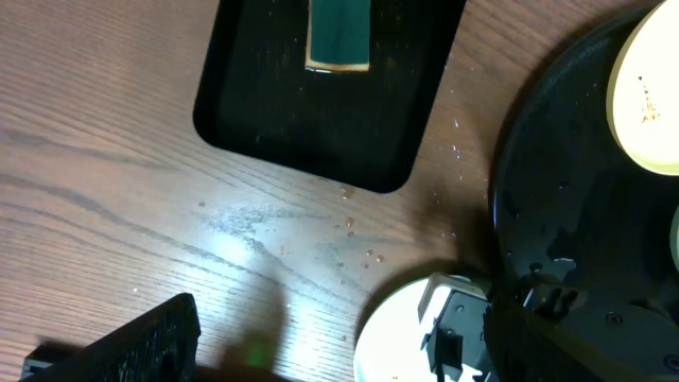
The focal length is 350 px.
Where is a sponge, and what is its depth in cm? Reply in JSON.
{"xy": [337, 35], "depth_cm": 28.2}
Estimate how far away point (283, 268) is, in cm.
34.0
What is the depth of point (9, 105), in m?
0.289
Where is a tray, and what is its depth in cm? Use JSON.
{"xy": [333, 125], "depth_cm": 32.1}
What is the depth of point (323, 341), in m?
0.359
